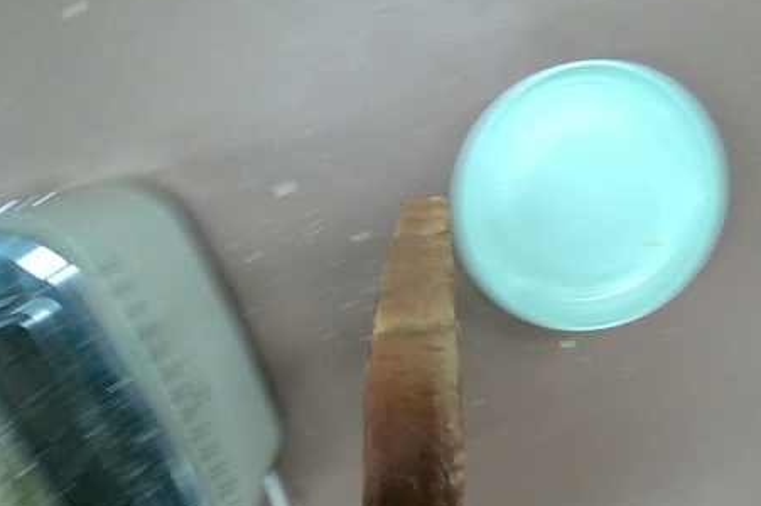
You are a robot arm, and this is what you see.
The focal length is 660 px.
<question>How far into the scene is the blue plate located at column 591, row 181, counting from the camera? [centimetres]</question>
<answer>49.4 centimetres</answer>
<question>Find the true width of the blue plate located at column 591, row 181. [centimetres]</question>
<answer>20.9 centimetres</answer>
